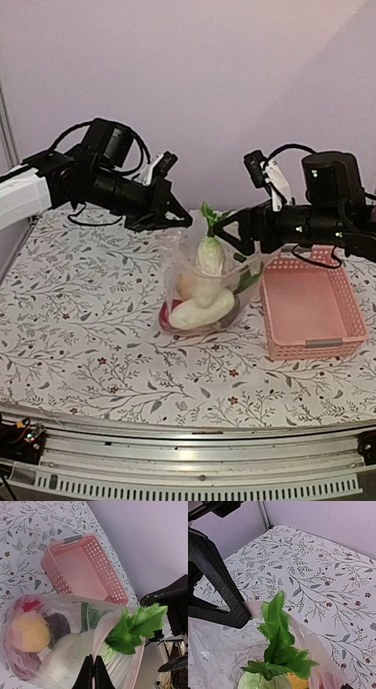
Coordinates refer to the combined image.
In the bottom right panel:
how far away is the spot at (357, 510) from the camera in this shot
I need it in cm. ~51 centimeters
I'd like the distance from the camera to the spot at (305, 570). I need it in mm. ~593 millimeters
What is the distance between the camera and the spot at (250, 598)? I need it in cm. ~56 centimeters
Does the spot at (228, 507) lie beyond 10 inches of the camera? nope
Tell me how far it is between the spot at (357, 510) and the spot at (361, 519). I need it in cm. ~3 centimeters
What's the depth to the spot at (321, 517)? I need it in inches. ~25 inches
